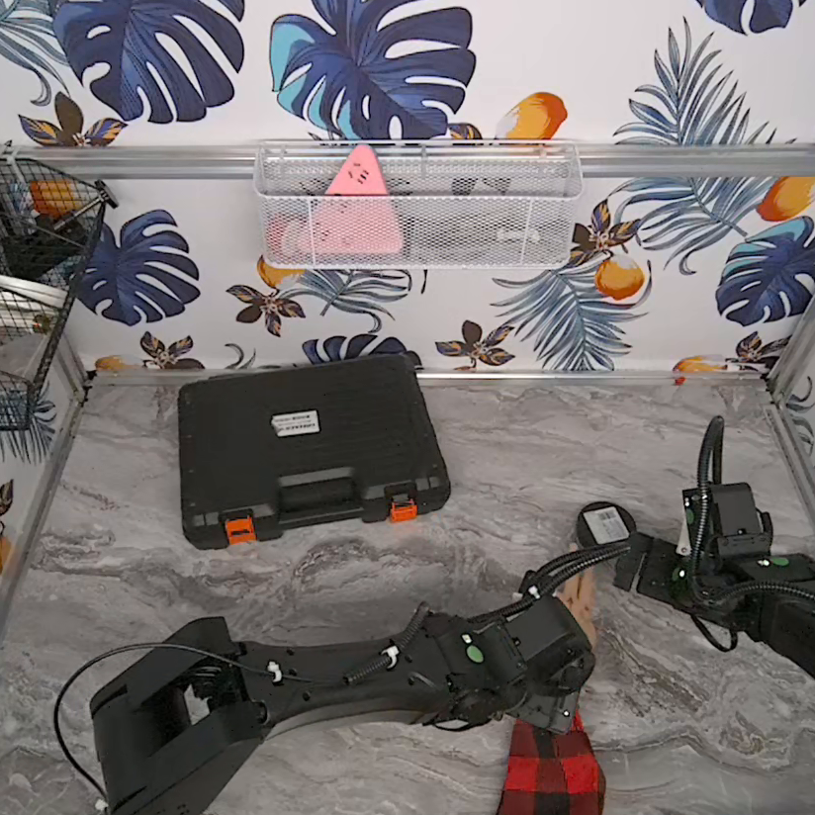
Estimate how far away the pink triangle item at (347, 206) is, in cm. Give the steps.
Physical size: about 11.9 cm
Edge pixels: (347, 155), (347, 256)
Size in the image = 256 - 155 = 101 px
Focal length: about 740 px
Depth = focal length * physical size / size in the image = 740 * 11.9 / 101 = 87.2 cm
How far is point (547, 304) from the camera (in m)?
1.170
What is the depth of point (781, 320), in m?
1.197
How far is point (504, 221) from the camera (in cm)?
97.1
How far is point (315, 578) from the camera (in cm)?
100.3
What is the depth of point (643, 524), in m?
1.051
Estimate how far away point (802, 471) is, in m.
1.166
